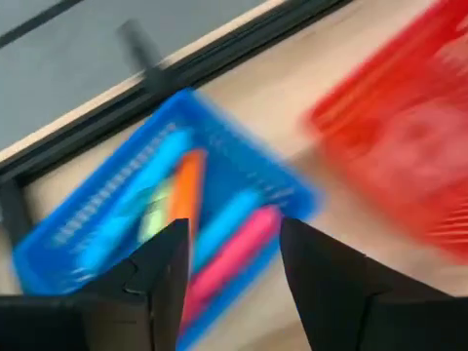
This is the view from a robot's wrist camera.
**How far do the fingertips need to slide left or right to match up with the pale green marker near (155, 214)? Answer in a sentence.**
The arm's lateral step to align the jaws with the pale green marker near (155, 214) is 4.6 centimeters left.

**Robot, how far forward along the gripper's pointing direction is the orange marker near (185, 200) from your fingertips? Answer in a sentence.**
The orange marker near (185, 200) lies ahead of the gripper tips, along the gripper axis, by 10.0 centimeters.

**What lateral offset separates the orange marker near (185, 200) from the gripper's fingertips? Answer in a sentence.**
The lateral move that lines the hand up with the orange marker near (185, 200) is 2.6 centimeters left.

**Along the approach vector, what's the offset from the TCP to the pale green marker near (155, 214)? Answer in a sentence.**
Looking down the gripper's axis, the fingertips are behind the pale green marker near (155, 214) by 9.6 centimeters.

